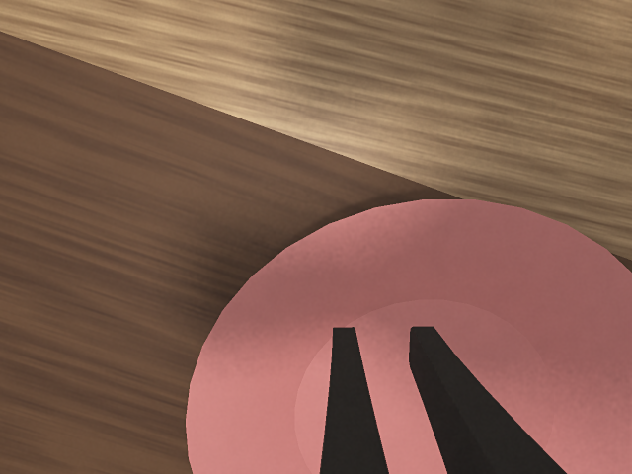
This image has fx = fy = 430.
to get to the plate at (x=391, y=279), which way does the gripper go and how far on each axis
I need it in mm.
Right 7mm, up 10mm and forward 26mm.
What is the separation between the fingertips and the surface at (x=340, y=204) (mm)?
51mm.
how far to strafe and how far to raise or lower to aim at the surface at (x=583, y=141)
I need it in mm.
Right 70mm and up 56mm.
